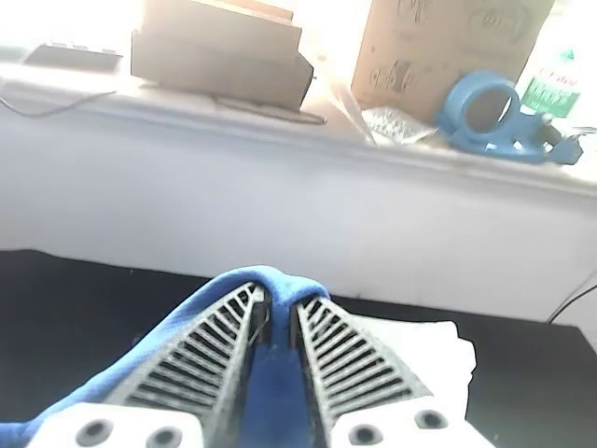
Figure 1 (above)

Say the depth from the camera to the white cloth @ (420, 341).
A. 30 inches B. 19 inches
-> B
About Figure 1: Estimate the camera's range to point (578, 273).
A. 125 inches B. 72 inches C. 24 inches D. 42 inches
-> C
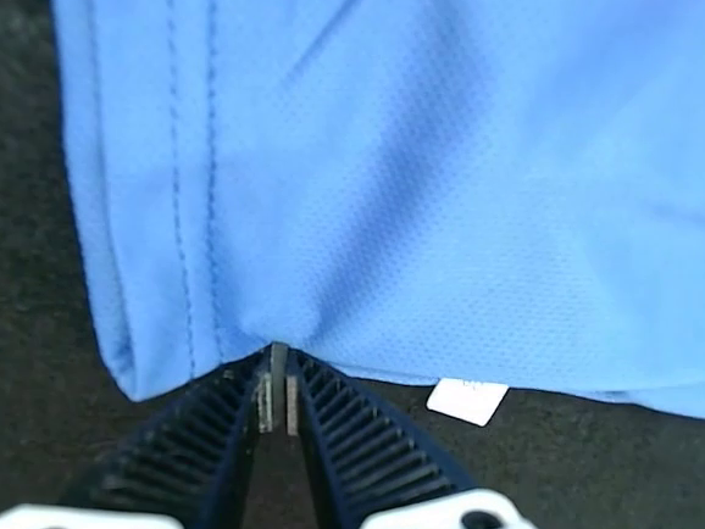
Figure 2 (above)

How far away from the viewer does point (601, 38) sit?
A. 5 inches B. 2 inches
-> A
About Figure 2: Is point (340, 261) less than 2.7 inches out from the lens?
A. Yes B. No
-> B
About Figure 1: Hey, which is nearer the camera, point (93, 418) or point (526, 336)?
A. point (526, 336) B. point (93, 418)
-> B
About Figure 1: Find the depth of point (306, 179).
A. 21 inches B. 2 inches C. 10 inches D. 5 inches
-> A
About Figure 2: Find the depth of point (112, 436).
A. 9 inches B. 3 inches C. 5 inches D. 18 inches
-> C
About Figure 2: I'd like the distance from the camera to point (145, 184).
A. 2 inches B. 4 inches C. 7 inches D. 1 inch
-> B
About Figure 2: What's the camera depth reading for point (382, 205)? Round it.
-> 5 inches
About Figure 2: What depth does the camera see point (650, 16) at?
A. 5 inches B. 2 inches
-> A
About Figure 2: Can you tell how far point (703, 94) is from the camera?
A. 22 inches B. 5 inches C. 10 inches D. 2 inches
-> B
